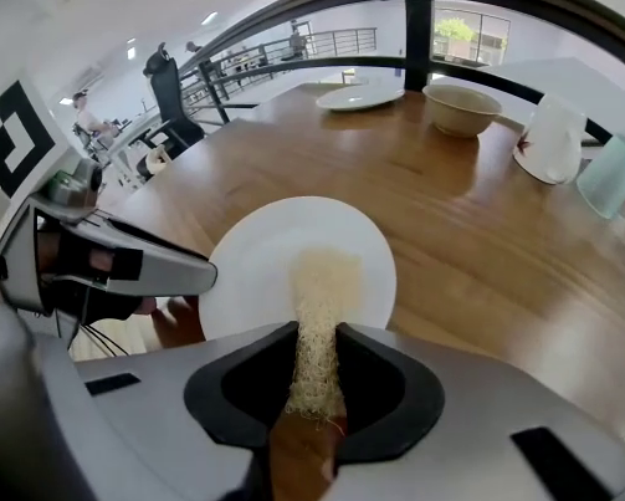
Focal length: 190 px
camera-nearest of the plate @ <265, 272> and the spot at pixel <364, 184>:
the plate @ <265, 272>
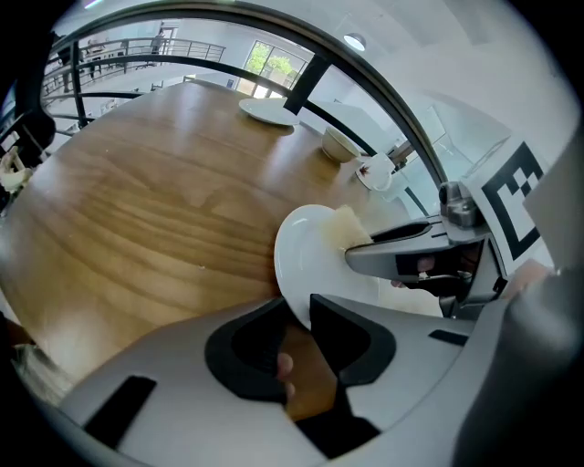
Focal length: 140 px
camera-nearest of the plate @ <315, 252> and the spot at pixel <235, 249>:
the spot at pixel <235, 249>
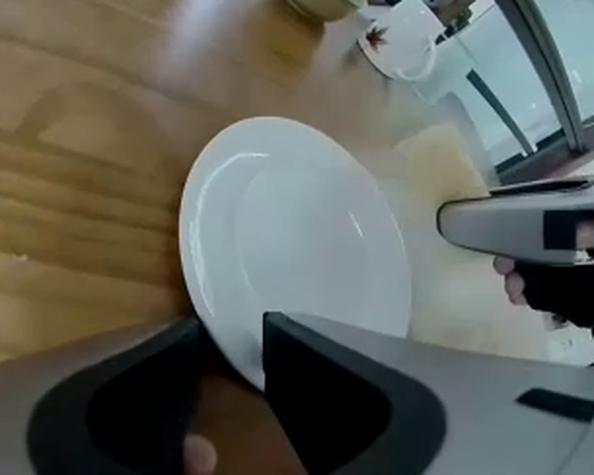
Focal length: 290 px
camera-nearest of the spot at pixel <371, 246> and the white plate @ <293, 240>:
the white plate @ <293, 240>
